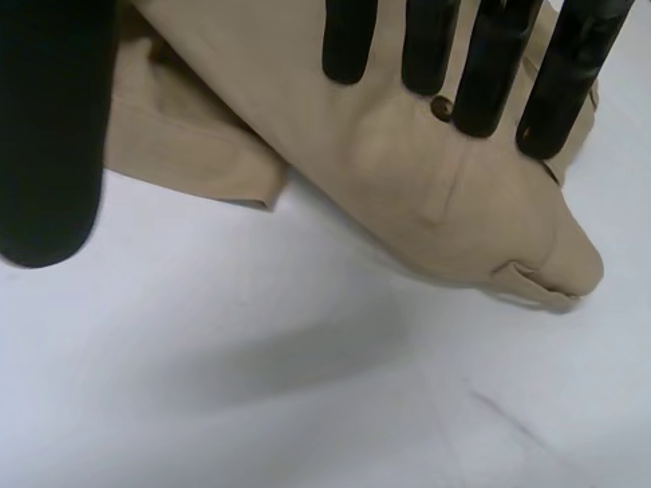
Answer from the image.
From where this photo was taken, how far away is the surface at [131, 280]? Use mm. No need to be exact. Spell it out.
two hundred twenty-four millimetres
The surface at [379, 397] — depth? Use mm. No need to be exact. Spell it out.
two hundred thirty-five millimetres
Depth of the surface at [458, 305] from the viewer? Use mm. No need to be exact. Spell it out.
two hundred seventy-seven millimetres
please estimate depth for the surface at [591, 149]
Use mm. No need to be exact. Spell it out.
three hundred ninety-nine millimetres
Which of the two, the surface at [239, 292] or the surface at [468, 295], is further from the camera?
the surface at [468, 295]
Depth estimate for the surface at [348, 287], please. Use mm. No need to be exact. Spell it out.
two hundred sixty millimetres
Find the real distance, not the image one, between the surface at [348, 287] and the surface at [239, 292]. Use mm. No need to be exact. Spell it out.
fifty-five millimetres
